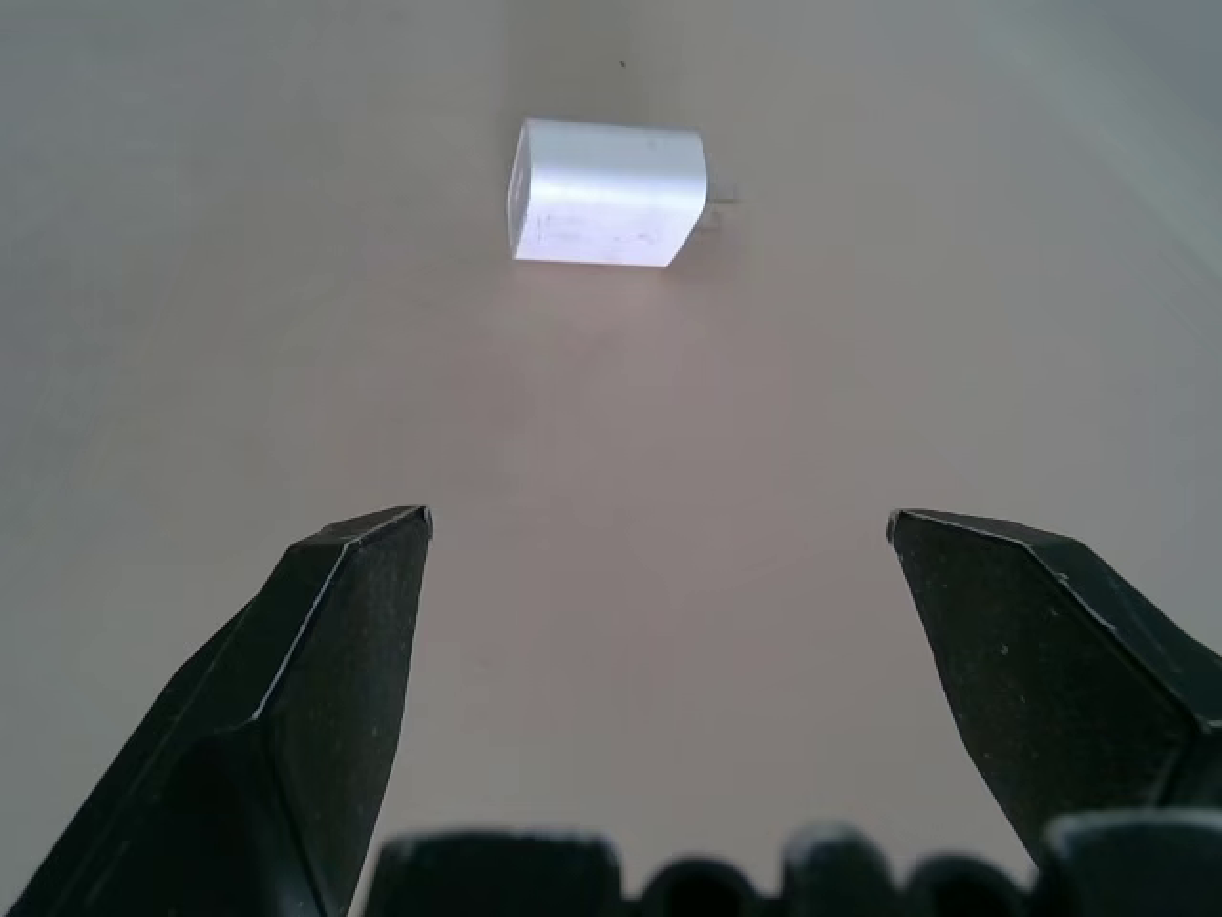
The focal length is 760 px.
Operator: Quick check: the white charger wider than 2cm?
Robot: Yes
Operator: What's the end-to-end length of the white charger? Reply in plain English.
Robot: Lengthwise, the white charger comes in at around 5.5cm.
